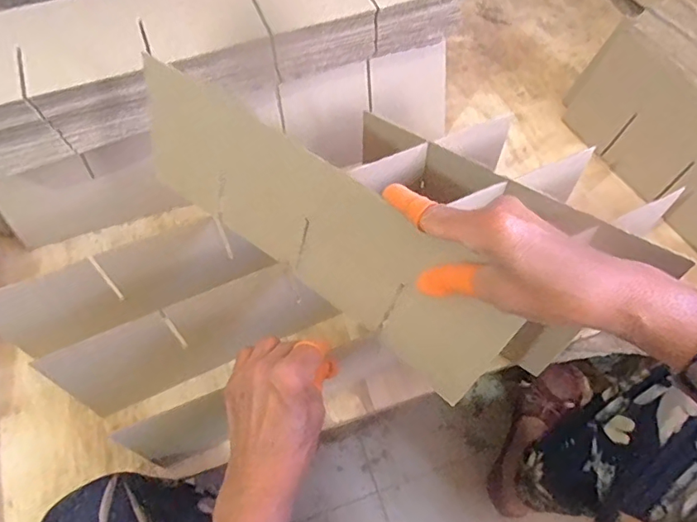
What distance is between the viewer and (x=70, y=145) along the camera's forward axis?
0.505m

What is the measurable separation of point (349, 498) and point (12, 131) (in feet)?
2.164

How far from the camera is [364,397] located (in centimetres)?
50.5

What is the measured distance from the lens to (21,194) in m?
0.553

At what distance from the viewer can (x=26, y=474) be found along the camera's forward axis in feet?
1.548

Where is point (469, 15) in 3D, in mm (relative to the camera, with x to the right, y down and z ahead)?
(202, -412, 827)

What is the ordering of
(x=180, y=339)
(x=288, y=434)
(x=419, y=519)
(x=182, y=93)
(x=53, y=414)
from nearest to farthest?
(x=288, y=434)
(x=182, y=93)
(x=180, y=339)
(x=53, y=414)
(x=419, y=519)

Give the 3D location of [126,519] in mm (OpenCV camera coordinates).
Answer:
(-169, 197, 376)

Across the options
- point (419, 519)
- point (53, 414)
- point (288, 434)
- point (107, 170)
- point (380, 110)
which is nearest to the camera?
point (288, 434)

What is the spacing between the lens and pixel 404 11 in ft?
1.725

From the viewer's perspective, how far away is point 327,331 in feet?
1.791

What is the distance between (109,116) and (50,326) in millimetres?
213

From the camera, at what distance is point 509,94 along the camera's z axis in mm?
724

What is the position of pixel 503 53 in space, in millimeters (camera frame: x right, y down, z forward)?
(241, -324, 770)

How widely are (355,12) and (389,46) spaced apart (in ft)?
0.212

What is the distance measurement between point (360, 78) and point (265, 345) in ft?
1.214

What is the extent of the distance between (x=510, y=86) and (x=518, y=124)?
2.86 inches

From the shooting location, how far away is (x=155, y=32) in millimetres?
479

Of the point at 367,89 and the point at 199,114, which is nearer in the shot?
the point at 199,114

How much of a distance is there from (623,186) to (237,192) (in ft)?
1.644

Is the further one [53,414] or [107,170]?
[107,170]

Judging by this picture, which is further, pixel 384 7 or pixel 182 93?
pixel 384 7

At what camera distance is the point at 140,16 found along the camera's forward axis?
487 millimetres
